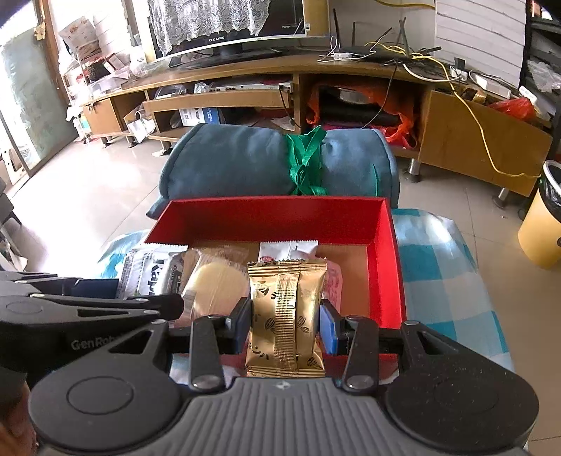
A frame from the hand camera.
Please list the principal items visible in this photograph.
Gripper, packets, red box, rolled blue item, desk, monitor, cables, yellow bin
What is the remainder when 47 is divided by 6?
The remainder is 5
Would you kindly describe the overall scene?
A black robotic gripper is positioned in front of an open red box containing several packaged items, with a gold packet between its fingers. Behind the box lies a rolled blue item with a green strap, on a surface with a blue patterned covering. A wooden desk with a monitor and assorted cables stands in the background of the tiled room.
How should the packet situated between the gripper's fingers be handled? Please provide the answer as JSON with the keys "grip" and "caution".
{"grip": "Hold it gently by its opposite sides", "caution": "Avoid squeezing hard, as the packaging may crush or tear"}
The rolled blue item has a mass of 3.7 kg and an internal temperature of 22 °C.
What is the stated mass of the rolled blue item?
The stated mass of the rolled blue item is 3.7 kg.
the depth at pixel <477, 310>?
0.235 metres
Out of pixel <399, 88> and the gold snack packet @ <286, 316>, which is closer in?
the gold snack packet @ <286, 316>
